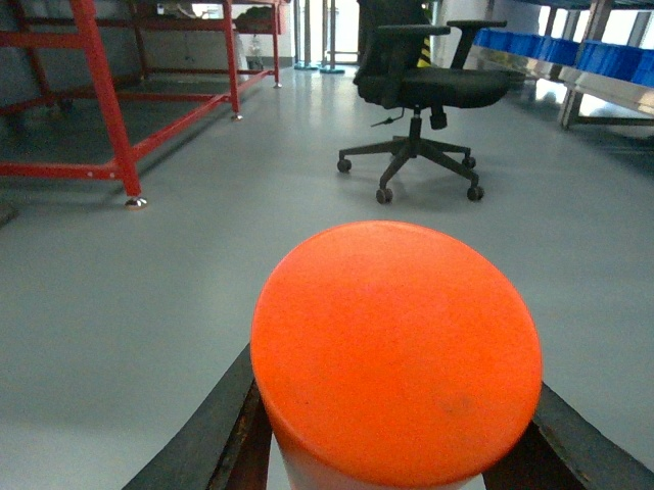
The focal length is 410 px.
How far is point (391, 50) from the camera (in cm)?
145.5
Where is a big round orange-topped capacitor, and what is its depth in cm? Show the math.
Location: (398, 352)
Endpoints: (251, 355), (542, 355)
Size in the image = 542 - 251 = 291 px
Real size: about 4.5 cm
Distance = focal length * real size / size in the image = 410 * 4.5 / 291 = 6.3 cm
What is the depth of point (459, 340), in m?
0.063
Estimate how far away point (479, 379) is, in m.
0.061
